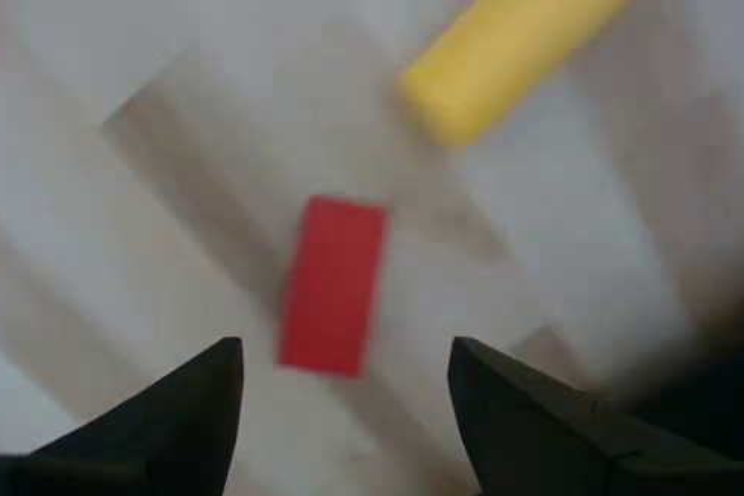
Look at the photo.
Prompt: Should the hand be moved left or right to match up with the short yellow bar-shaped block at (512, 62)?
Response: right

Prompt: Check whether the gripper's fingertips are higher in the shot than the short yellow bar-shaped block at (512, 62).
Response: no

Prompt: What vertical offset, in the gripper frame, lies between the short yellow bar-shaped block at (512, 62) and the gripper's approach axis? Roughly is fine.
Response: up by 6 centimetres

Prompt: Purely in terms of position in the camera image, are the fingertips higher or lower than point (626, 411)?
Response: higher

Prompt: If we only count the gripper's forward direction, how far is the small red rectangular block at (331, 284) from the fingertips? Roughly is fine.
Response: approx. 7 centimetres

